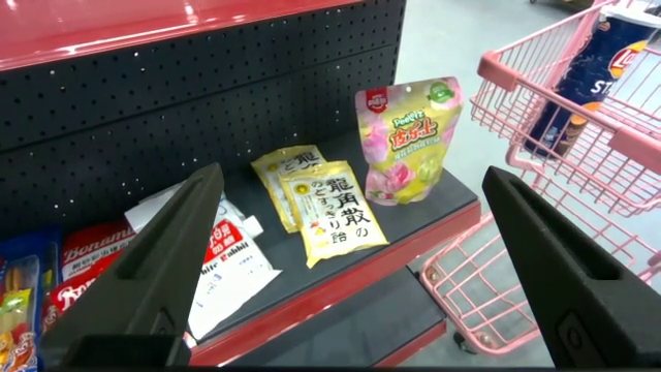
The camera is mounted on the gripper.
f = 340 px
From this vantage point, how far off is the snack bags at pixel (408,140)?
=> It's 530 millimeters away.
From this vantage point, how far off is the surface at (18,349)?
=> It's 397 millimeters away.
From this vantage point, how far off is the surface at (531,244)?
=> It's 97 millimeters away.
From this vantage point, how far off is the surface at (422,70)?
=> It's 2137 millimeters away.
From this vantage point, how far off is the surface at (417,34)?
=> It's 2463 millimeters away.
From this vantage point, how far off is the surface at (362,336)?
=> It's 838 millimeters away.
